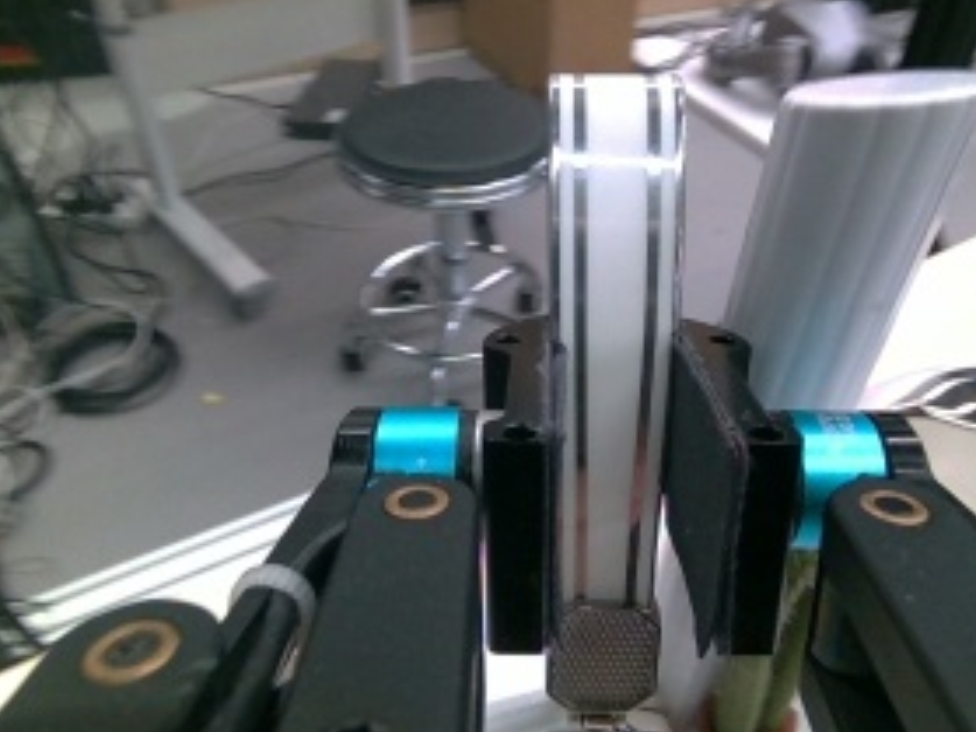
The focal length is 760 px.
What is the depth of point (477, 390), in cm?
129.7
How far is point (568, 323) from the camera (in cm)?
8.3
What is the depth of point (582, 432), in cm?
8.4
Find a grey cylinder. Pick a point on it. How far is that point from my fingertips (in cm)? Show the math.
Where the fingertips would meet: at (604, 392), depth: about 11.2 cm
Grey cylinder: at (848, 225), depth: about 8.0 cm
Forward = object depth - fingertip depth = 8.0 - 11.2 = -3.2 cm
Right of the fingertips: about 2.3 cm
Down from the fingertips: about -2.0 cm
Straight-line distance = sqrt(forward^2 + right^2 + down^2) = sqrt((-3.2)^2 + 2.3^2 + (-2.0)^2) = 4.4 cm
